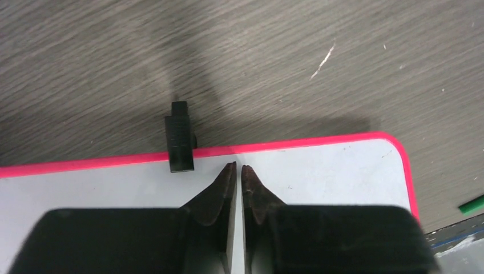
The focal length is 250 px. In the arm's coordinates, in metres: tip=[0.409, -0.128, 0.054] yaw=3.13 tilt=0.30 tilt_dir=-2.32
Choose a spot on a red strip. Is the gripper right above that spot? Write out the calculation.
Red strip: at (56, 166)
Spot straight below the gripper: (228, 133)
Offset right in the image: about -0.101 m
Offset up in the image: about 0.009 m (as if seen from straight overhead; perspective puts the point's pixel below the landing spot)
Image right, in the arm's axes = (cos(yaw), sin(yaw)) = (cos(3.13), sin(3.13)) = (-1.000, 0.012)
Image up, in the arm's axes = (-sin(yaw), cos(yaw)) = (-0.012, -1.000)
Move = offset right * image right + offset up * image up = -0.101 * (-1.000, 0.012) + 0.009 * (-0.012, -1.000) = (0.101, -0.010) m
Goal = tip + move = (0.409, -0.128) + (0.101, -0.010) = (0.510, -0.138) m
Length of the move = sqrt(0.101^2 + (-0.010)^2) = 0.101 m
Lined up (within 0.02 m)? 0.101 >= 0.02, so no
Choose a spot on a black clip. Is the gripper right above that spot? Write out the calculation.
Black clip: at (180, 136)
Spot straight below the gripper: (228, 133)
Offset right in the image: about -0.029 m
Offset up in the image: about 0.028 m
Image right, in the arm's axes = (cos(yaw), sin(yaw)) = (cos(3.13), sin(3.13)) = (-1.000, 0.012)
Image up, in the arm's axes = (-sin(yaw), cos(yaw)) = (-0.012, -1.000)
Move = offset right * image right + offset up * image up = -0.029 * (-1.000, 0.012) + 0.028 * (-0.012, -1.000) = (0.029, -0.028) m
Goal = tip + move = (0.409, -0.128) + (0.029, -0.028) = (0.438, -0.156) m
Length of the move = sqrt(0.029^2 + (-0.028)^2) = 0.040 m
Lined up (within 0.02 m)? 0.040 >= 0.02, so no
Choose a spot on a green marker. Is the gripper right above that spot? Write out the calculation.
Green marker: at (468, 210)
Spot straight below the gripper: (228, 133)
Offset right in the image: about 0.332 m
Offset up in the image: about -0.180 m
Image right, in the arm's axes = (cos(yaw), sin(yaw)) = (cos(3.13), sin(3.13)) = (-1.000, 0.012)
Image up, in the arm's axes = (-sin(yaw), cos(yaw)) = (-0.012, -1.000)
Move = offset right * image right + offset up * image up = 0.332 * (-1.000, 0.012) + (-0.180) * (-0.012, -1.000) = (-0.330, 0.184) m
Goal = tip + move = (0.409, -0.128) + (-0.330, 0.184) = (0.079, 0.056) m
Length of the move = sqrt((-0.330)^2 + 0.184^2) = 0.378 m
Lined up (within 0.02 m)? 0.378 >= 0.02, so no
